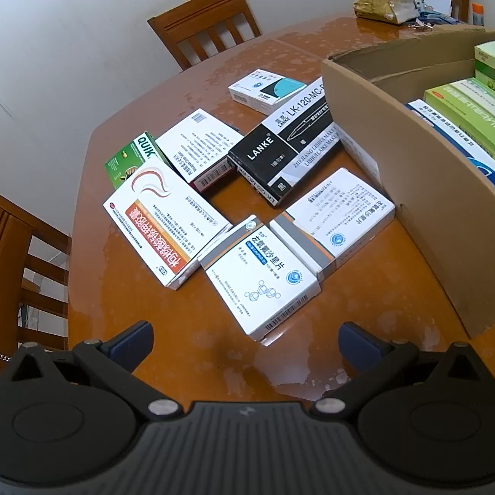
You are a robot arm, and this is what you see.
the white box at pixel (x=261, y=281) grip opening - 0.056 metres.
